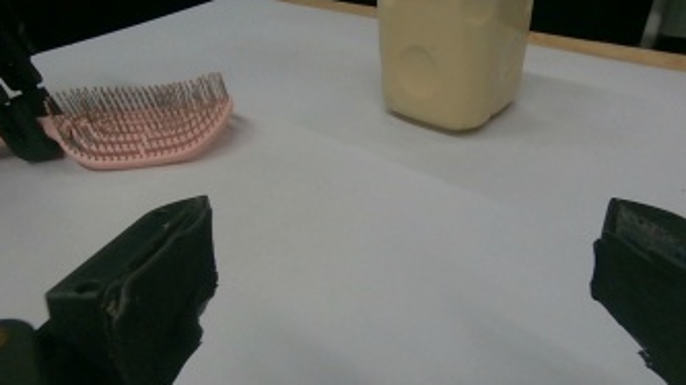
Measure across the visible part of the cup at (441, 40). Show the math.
Actual span ~ 9.6 cm
Endpoints: (380, 40), (526, 40)
Apparent span = 526 - 380 = 146 px
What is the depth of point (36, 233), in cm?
25.1
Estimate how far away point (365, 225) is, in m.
0.237
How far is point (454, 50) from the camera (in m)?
0.265
